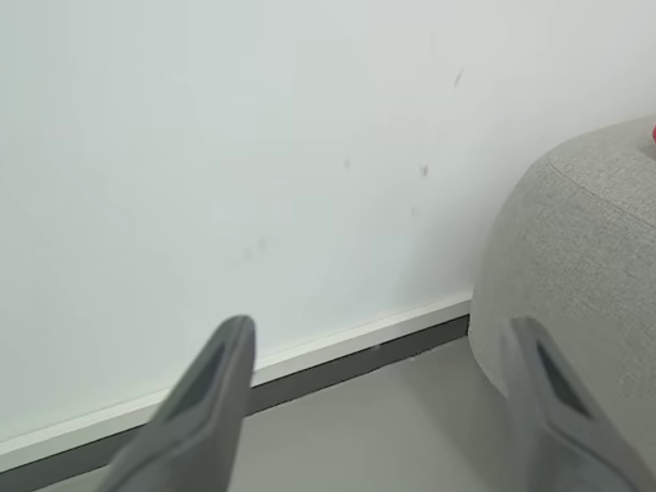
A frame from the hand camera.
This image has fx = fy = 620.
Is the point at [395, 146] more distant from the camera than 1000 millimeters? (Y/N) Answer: N
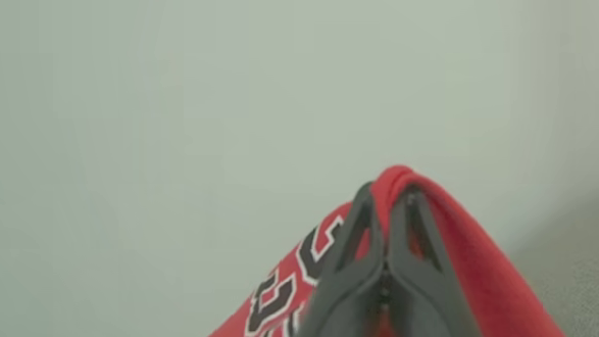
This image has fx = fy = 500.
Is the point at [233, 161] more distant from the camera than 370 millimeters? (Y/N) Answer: Y
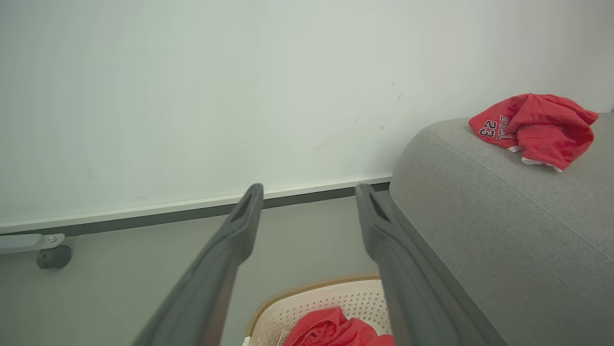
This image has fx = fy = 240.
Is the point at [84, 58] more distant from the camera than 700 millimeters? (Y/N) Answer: N
